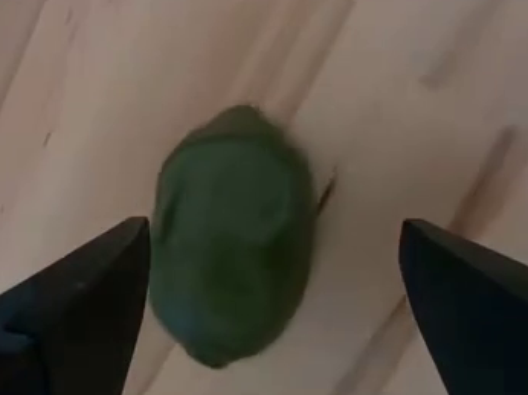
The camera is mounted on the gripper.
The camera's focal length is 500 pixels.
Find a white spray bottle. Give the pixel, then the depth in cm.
No white spray bottle in view, so I can't say.
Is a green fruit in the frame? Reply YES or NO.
YES
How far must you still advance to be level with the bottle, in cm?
I can't answer that: there isn't a bottle in the photo.
